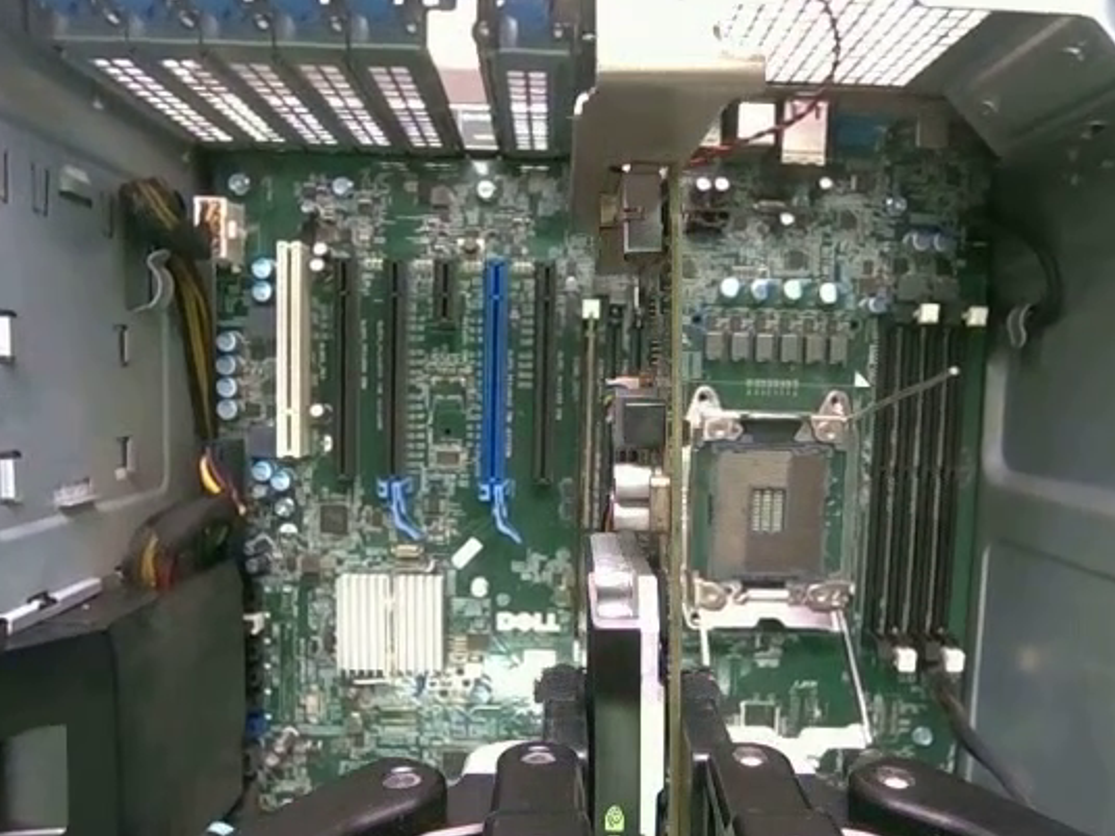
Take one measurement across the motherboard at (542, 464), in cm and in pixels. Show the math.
Actual size ≈ 30.7 cm
Opposite edges: (246, 480), (975, 442)
Size in pixels = √((975 - 246)² + (480 - 442)²) = 730 px
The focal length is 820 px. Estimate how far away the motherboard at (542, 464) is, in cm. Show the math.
Distance from the camera = focal length · actual size / size in pixels = 820 · 30.7 / 730 = 34.5 cm
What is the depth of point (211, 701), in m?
0.297
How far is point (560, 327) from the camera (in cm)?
33.9
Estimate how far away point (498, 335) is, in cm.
33.2
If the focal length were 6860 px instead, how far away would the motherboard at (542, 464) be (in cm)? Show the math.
Distance from the camera = focal length · actual size / size in pixels = 6860 · 30.7 / 730 = 288.5 cm
